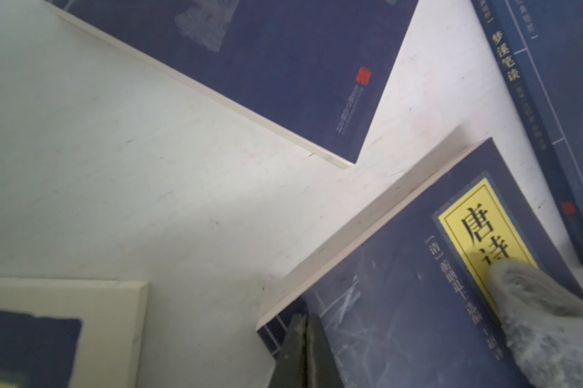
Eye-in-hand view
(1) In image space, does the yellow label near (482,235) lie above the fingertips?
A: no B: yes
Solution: B
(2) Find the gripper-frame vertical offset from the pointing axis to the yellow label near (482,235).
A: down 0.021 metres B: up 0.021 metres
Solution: B
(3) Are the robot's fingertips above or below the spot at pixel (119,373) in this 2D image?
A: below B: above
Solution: B
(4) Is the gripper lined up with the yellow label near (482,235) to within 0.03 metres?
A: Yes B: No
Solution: B
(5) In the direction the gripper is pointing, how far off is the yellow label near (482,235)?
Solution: 0.025 metres
